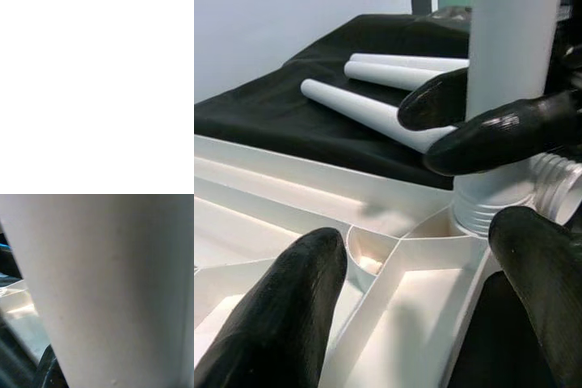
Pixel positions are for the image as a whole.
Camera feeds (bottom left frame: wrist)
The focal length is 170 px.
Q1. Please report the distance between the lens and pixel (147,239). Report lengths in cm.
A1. 3.8

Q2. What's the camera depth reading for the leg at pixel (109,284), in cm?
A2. 4.2

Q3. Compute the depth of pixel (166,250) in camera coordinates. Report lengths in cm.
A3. 4.0

